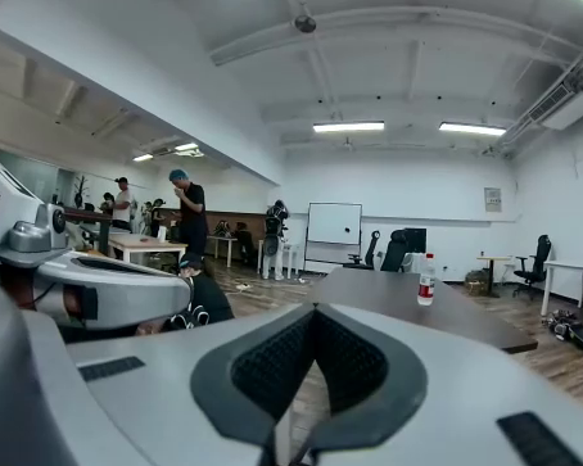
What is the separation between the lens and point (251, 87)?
2885 millimetres

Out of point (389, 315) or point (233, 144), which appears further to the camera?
point (233, 144)

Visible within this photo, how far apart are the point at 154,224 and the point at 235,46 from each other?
5227 millimetres

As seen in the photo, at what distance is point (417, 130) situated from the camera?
318.0 centimetres

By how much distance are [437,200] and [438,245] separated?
0.998 meters

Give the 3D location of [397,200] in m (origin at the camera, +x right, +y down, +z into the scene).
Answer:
(2.306, -0.675, 3.797)

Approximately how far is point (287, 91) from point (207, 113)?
1.462 m

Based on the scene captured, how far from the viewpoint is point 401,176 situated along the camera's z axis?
3743 millimetres

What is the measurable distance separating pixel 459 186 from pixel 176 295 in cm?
496.8

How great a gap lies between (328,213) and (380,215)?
46.58 inches

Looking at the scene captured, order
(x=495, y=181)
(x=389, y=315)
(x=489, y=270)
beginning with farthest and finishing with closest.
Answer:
1. (x=495, y=181)
2. (x=489, y=270)
3. (x=389, y=315)

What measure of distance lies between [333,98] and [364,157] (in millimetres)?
1666

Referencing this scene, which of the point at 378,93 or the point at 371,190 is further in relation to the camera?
the point at 371,190

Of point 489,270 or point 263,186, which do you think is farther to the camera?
point 263,186

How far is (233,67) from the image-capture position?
2.403 m

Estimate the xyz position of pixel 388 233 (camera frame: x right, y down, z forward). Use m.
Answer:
(2.118, 0.031, 3.933)

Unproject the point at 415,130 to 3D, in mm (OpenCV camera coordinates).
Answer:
(2563, -2130, 3198)

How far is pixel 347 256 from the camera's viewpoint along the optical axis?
4204 millimetres

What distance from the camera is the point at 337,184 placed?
4.301m

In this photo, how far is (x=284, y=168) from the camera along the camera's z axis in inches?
188.75

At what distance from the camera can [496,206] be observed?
9.474 feet

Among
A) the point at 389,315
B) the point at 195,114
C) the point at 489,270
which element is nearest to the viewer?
the point at 389,315

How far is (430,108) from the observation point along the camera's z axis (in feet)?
8.148
